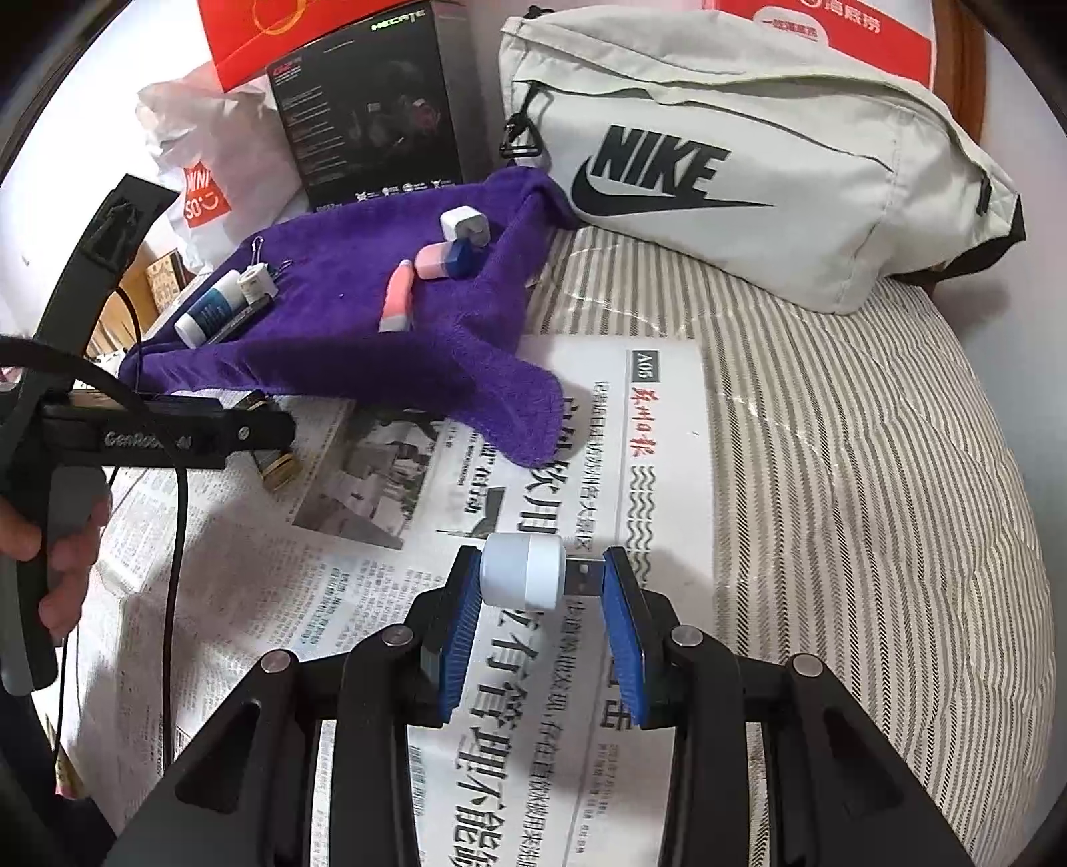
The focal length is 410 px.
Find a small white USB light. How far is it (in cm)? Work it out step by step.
Pixel: (524, 572)
Endpoints: (480, 569), (564, 574)
Size in the image = sqrt((564 - 480)**2 + (574 - 569)**2) = 84 px
Actual size ~ 2.3 cm
Depth = focal length * actual size / size in the image = 410 * 2.3 / 84 = 11.2 cm
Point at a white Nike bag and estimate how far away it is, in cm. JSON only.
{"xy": [747, 174], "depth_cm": 17.1}
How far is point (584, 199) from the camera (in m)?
0.258
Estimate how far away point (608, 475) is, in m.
0.156
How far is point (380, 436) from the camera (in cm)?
18.3
